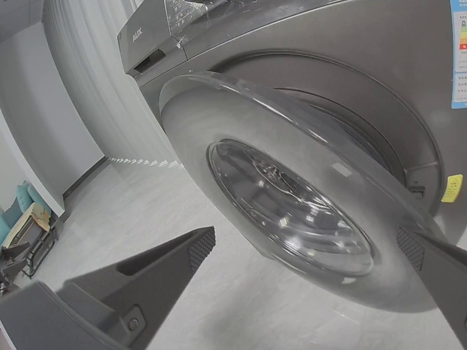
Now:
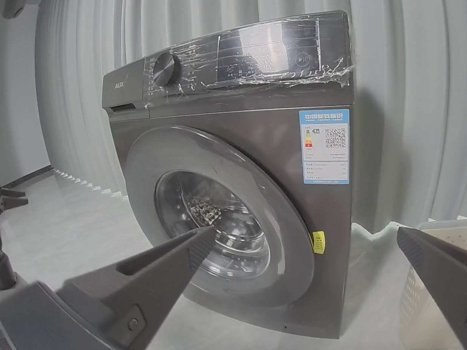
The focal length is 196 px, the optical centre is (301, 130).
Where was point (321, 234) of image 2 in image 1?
[457, 177]
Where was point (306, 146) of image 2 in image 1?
[460, 48]
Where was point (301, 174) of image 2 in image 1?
[448, 94]
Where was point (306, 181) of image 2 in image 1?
[455, 104]
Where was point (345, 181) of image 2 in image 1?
out of view
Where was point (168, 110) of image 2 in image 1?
[213, 36]
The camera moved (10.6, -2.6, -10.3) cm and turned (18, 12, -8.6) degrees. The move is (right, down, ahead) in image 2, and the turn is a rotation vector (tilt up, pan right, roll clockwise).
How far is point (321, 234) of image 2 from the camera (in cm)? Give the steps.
Same point in image 1: (457, 177)
Lens distortion: too large to triangulate
Estimated depth ≈ 31.1 cm
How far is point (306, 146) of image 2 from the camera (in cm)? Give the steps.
Same point in image 1: (460, 48)
Lens distortion: too large to triangulate
Estimated depth ≈ 27.6 cm
